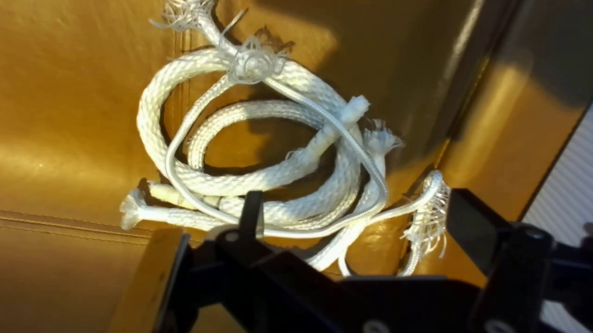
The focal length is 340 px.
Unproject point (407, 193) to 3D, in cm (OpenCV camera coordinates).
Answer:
(9.2, 2.2, 27.9)

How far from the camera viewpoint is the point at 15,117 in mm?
276

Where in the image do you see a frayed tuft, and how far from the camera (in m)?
(428, 222), 0.283 m

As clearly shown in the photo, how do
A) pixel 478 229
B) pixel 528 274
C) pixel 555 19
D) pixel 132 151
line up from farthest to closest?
pixel 132 151 → pixel 555 19 → pixel 478 229 → pixel 528 274

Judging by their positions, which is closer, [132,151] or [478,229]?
[478,229]

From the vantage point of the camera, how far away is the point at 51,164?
0.962 ft

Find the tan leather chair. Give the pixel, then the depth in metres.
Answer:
[70,115], 0.277 metres

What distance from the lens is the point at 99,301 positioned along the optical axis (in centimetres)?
27.6

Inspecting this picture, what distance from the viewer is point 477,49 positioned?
0.760 ft

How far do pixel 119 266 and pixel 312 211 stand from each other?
0.174 metres

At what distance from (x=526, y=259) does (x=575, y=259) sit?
0.029 meters

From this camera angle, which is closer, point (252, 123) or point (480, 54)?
point (480, 54)

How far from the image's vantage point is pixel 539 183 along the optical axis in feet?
0.884

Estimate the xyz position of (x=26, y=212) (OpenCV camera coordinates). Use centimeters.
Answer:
(-23.3, 3.9, 29.4)

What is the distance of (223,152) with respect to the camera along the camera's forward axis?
11.25 inches

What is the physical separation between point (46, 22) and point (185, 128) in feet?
0.399

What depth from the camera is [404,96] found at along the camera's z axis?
0.250 metres

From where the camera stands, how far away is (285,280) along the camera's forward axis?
0.295 feet

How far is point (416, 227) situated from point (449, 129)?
0.282 feet
